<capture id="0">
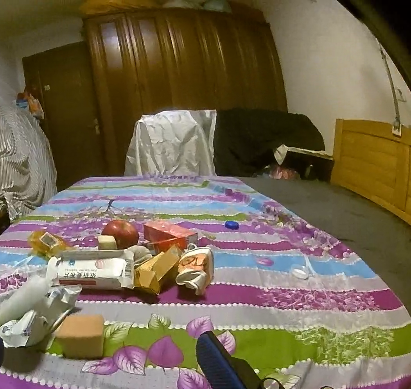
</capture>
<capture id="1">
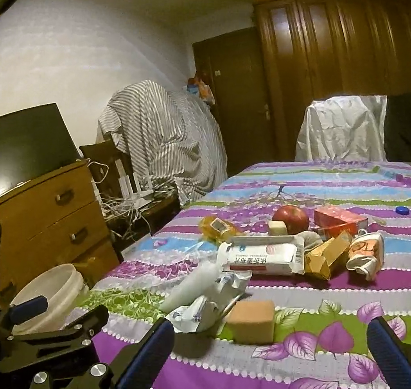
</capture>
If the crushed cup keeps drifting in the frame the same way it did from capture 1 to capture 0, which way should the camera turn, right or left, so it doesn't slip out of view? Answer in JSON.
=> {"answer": "left"}
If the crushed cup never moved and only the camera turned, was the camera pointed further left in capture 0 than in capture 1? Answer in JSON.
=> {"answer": "no"}
